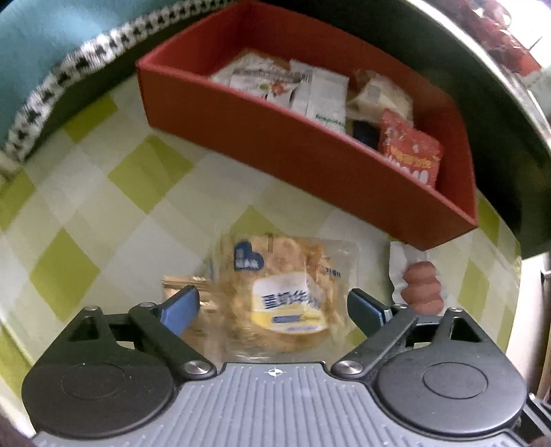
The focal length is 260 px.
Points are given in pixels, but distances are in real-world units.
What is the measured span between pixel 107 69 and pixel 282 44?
0.654ft

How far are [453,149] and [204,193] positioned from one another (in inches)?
9.64

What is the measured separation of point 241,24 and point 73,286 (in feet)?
1.02

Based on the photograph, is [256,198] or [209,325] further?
[256,198]

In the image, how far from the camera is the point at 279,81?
0.22m

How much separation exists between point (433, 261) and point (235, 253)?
0.636 ft

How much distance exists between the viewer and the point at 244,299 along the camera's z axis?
0.14 m

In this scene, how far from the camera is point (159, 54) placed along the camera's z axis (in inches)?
5.76

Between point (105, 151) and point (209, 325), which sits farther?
point (105, 151)

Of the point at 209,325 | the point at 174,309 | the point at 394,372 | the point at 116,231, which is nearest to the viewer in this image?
the point at 394,372

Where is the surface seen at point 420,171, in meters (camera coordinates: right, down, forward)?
(0.130, -0.055, 0.200)

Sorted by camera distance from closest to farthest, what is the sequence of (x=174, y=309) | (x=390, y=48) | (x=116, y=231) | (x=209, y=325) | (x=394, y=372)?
(x=394, y=372)
(x=174, y=309)
(x=209, y=325)
(x=116, y=231)
(x=390, y=48)

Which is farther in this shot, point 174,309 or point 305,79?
point 305,79

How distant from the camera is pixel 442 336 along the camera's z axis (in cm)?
6.8

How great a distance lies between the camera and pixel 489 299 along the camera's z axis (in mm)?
225

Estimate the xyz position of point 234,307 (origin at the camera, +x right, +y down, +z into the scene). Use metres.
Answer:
(-0.022, 0.040, 0.133)

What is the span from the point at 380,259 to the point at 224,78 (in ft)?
0.73

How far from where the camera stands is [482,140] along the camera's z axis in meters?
0.23

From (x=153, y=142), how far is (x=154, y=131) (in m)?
0.01

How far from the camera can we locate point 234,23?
8.31 inches

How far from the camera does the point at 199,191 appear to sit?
19.0 cm

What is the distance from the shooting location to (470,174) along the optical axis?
0.18 metres

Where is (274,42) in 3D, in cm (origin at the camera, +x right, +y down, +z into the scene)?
(0.0, -22.9, 24.9)
